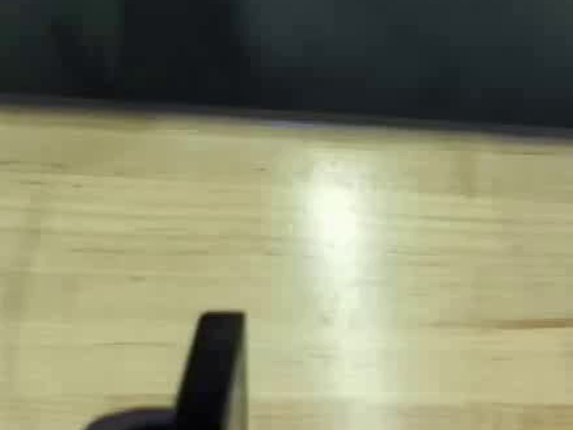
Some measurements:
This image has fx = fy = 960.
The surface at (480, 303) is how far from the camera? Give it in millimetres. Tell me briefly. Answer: The distance between the lens and the surface at (480, 303) is 346 mm.
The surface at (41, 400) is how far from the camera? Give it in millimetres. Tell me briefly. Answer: The distance between the lens and the surface at (41, 400) is 341 mm.
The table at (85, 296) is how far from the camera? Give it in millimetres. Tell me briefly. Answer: The distance between the lens and the table at (85, 296) is 336 mm.
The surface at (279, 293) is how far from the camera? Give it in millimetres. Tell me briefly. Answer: The distance between the lens and the surface at (279, 293) is 340 mm.
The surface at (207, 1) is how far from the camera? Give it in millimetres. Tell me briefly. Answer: The distance between the lens and the surface at (207, 1) is 1251 mm.
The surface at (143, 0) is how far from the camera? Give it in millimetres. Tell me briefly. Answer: The distance between the lens and the surface at (143, 0) is 1245 mm.
